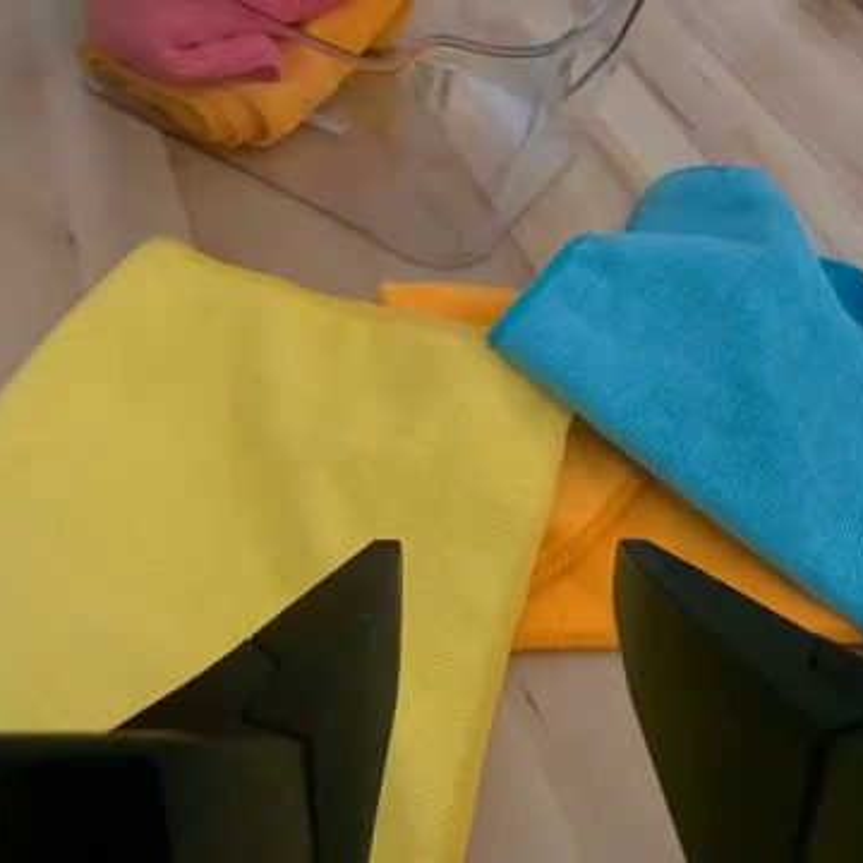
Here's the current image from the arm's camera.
Input: up or down, tool frame, gripper line to the orange towel at pixel 243,111, how far
Give it in centimeters.
Output: 6.9 cm up
Input: For the next grasp on the orange towel at pixel 243,111, shift left or shift right?
Output: left
Input: Relative to my fingertips, how far to the side is the orange cloth at pixel 614,504? Give it in centimeters.
Output: 4.5 cm right
Input: With 37 cm more along my pointing direction, would I still be short of the orange towel at pixel 243,111? (Y/N)
Output: N
Input: What's the left-right separation from the fingertips to the soft blue microfiber towel at pixel 785,391? Give it in centimeters.
Output: 11.0 cm right
Input: remaining gripper advance to the orange cloth at pixel 614,504? Give it in centimeters.
Output: roughly 15.4 cm
